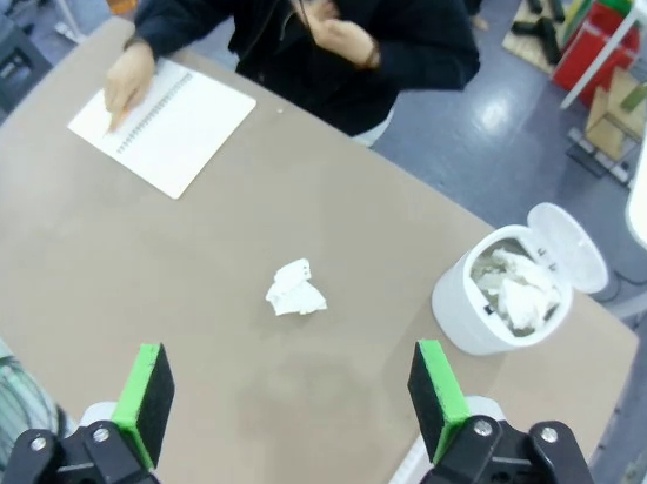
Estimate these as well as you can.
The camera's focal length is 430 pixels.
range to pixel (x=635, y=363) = 141 cm
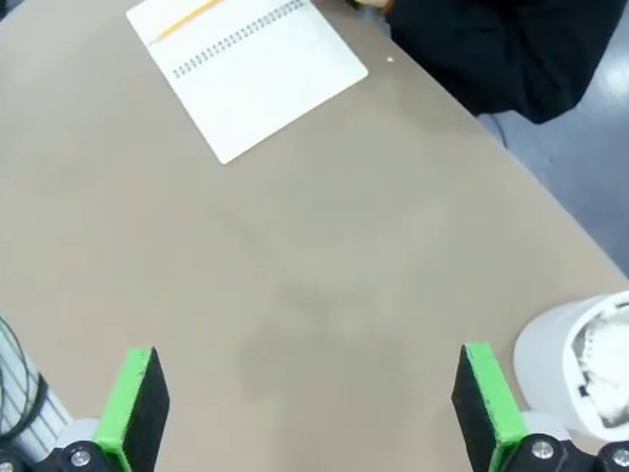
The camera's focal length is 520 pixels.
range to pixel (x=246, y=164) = 59 cm
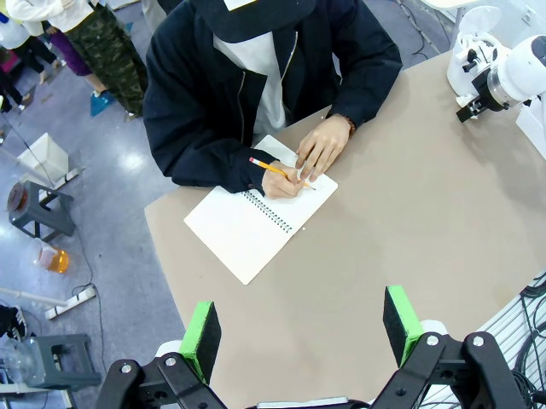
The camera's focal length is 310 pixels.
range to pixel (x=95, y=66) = 146 cm
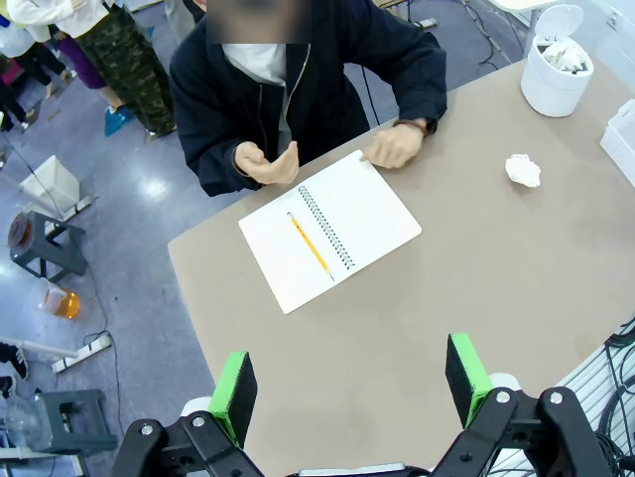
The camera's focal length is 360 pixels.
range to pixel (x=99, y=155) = 214 cm
